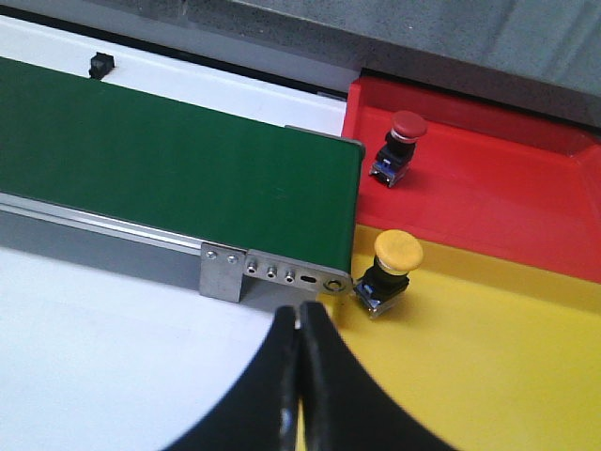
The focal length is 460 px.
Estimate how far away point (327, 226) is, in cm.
36.2
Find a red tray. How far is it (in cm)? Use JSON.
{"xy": [498, 193], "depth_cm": 52.8}
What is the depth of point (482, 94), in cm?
55.5
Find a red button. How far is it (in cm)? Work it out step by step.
Position in the image: (399, 145)
Endpoints: (381, 182), (414, 114)
Size in the image = √((414 − 381)² + (182 − 114)²) = 76 px
True size ≈ 8.0 cm
Distance from the camera = focal length × true size ÷ size in the image = 460 × 8.0 ÷ 76 = 48.4 cm
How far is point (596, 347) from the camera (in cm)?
41.0
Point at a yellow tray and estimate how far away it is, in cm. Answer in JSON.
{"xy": [488, 367], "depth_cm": 38.0}
